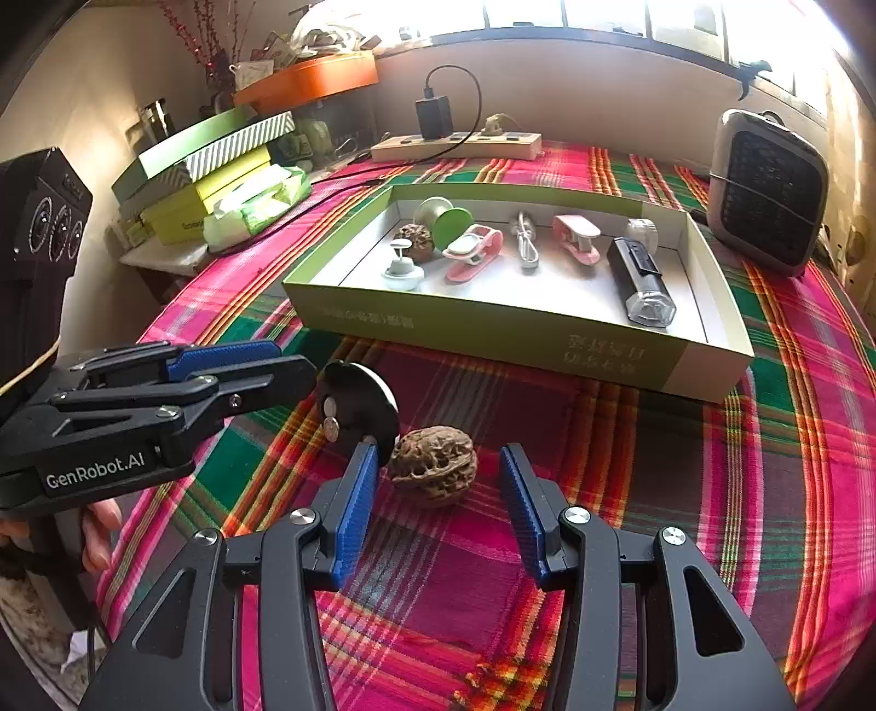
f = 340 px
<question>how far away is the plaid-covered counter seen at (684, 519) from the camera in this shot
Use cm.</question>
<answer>9.7 cm.</answer>
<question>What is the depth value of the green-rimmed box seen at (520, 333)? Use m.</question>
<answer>0.140 m.</answer>
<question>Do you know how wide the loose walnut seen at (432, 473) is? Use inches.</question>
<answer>1.2 in.</answer>
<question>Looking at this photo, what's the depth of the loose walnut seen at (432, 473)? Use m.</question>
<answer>0.107 m.</answer>
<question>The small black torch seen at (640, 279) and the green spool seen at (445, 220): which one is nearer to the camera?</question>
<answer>The small black torch.</answer>
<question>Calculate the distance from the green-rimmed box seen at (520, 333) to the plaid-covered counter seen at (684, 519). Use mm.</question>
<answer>106 mm.</answer>
